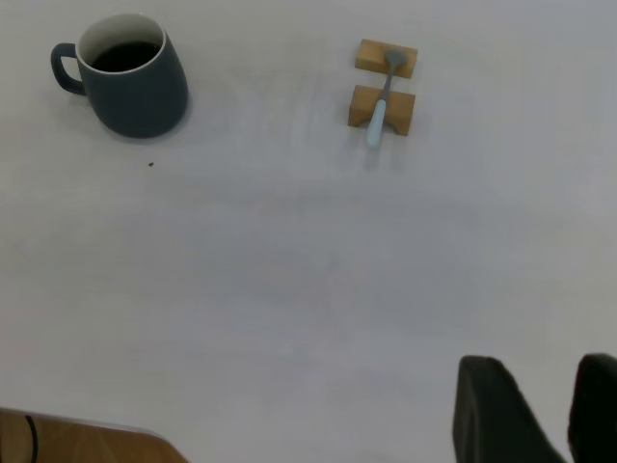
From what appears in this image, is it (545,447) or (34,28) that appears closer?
(545,447)

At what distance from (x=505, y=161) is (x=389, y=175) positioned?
0.368 feet

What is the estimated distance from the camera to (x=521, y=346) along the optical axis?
0.475m

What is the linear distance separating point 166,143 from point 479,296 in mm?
322

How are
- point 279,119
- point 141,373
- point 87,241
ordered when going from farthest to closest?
point 279,119
point 87,241
point 141,373

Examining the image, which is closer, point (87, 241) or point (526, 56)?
point (87, 241)

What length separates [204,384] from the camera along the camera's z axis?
457 millimetres

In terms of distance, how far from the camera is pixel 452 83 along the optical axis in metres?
0.610

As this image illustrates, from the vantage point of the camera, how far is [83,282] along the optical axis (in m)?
0.497

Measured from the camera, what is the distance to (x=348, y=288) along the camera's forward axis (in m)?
0.498

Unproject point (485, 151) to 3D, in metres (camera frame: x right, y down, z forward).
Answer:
(0.175, -0.082, 0.568)

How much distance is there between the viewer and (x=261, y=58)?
623mm

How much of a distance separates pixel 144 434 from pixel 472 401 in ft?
1.264

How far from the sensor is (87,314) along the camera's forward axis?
0.483 meters

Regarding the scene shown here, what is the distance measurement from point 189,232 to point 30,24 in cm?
32.2

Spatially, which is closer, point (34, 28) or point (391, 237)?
point (391, 237)

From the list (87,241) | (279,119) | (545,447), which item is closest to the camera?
(545,447)

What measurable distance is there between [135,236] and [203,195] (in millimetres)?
71

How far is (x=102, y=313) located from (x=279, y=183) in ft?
0.631

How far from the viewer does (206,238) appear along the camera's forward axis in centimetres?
51.9

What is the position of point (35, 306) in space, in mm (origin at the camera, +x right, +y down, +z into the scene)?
(-221, 57, 486)

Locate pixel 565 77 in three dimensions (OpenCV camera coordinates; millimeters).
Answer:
(272, -166, 616)

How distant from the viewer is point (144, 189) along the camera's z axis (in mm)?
542
